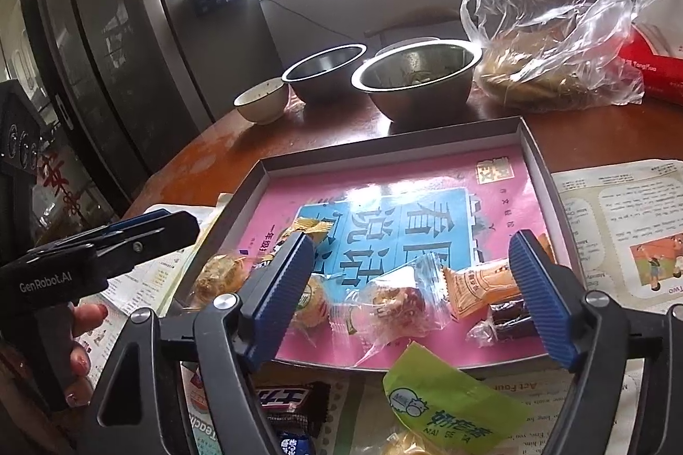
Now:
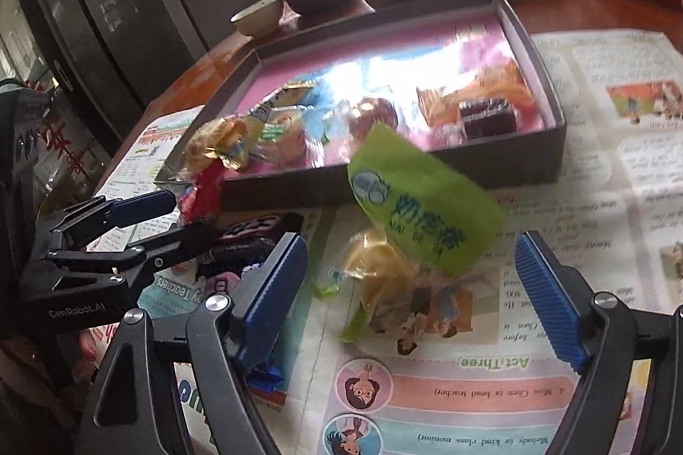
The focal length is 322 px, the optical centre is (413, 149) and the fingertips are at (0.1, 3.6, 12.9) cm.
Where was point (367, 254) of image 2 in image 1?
out of view
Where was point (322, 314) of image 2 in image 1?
out of view
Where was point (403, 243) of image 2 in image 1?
[436, 440]
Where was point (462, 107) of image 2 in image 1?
[494, 309]
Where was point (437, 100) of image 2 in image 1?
[466, 291]
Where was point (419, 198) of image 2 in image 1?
[454, 413]
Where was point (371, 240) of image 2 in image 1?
[409, 445]
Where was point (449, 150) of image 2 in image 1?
[483, 368]
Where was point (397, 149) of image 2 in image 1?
[433, 368]
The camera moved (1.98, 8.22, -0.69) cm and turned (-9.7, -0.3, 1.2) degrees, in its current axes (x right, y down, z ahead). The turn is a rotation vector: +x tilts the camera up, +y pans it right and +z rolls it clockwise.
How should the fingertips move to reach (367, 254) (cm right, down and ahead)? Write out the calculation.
In image 1: out of view, so can't triangulate
Estimated depth ~ 12.8 cm
Right of the camera ~ -1.9 cm
Down from the camera ~ 4.4 cm
Offset = (right, down, depth) - fingertips = (-1.9, 4.4, 12.8) - (0.1, 3.6, 12.9) = (-2.0, 0.8, -0.1) cm
Is that point where the fingertips would close? maybe
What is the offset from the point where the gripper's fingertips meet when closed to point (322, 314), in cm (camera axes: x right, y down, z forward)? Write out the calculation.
In image 1: out of view, so can't triangulate
Estimated depth ~ 14.4 cm
Right of the camera ~ -4.7 cm
Down from the camera ~ 8.4 cm
Offset = (right, down, depth) - fingertips = (-4.7, 8.4, 14.4) - (0.1, 3.6, 12.9) = (-4.8, 4.8, 1.5) cm
Is that point where the fingertips would close? no
